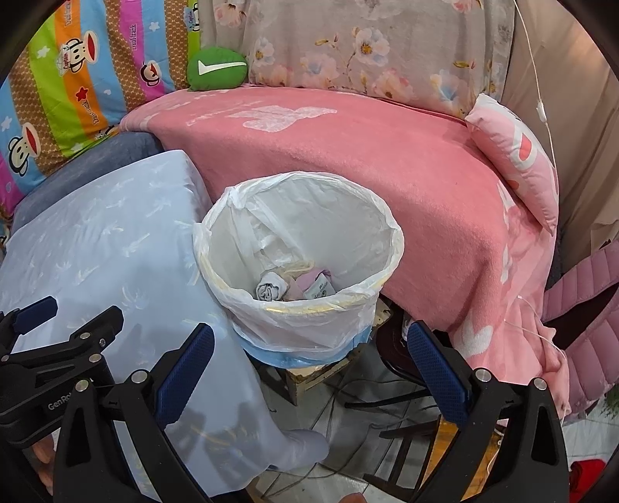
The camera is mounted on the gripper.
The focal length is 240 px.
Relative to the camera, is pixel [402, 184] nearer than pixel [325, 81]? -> Yes
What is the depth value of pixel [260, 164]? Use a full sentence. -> The distance between the lens and pixel [260, 164] is 441 millimeters.
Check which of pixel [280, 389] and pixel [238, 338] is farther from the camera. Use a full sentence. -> In terms of distance to the camera, between pixel [280, 389] and pixel [238, 338] the larger belongs to pixel [280, 389].
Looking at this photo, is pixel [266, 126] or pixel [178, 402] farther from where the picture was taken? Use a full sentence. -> Of pixel [266, 126] and pixel [178, 402], the one with the larger depth is pixel [266, 126].
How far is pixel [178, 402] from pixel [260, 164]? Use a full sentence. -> From pixel [178, 402] to pixel [260, 164] it is 449 millimeters.
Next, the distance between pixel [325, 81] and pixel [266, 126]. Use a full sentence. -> Between pixel [325, 81] and pixel [266, 126], the distance is 672 millimeters.
